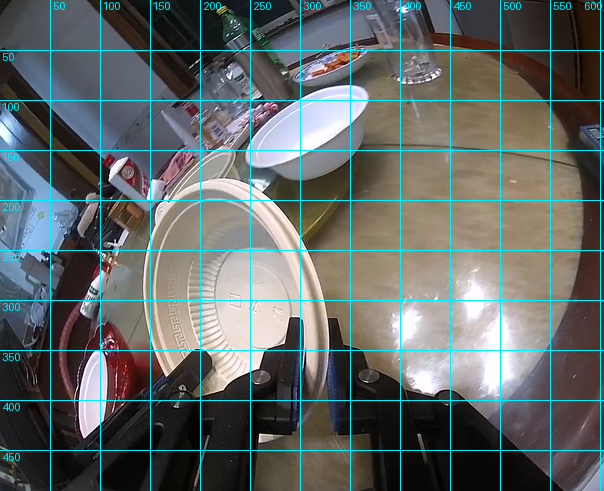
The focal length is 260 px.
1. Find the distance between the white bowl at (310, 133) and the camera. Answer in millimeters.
approx. 329 mm
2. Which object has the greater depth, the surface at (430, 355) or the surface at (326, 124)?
the surface at (326, 124)
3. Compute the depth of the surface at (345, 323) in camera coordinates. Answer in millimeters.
approx. 213 mm
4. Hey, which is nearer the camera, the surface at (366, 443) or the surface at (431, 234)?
the surface at (366, 443)
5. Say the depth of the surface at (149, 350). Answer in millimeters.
approx. 328 mm
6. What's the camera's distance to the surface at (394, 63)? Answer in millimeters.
approx. 310 mm
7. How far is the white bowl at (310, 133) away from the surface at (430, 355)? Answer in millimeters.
approx. 294 mm
